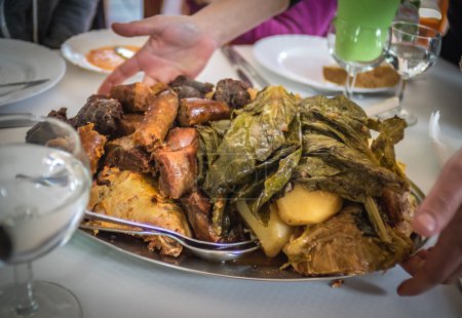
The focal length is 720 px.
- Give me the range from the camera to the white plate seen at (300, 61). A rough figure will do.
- approximately 1302 mm
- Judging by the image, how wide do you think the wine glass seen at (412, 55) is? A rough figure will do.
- approximately 74 mm
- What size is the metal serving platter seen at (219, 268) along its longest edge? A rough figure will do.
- approximately 339 mm
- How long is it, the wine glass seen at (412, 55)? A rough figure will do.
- approximately 154 mm
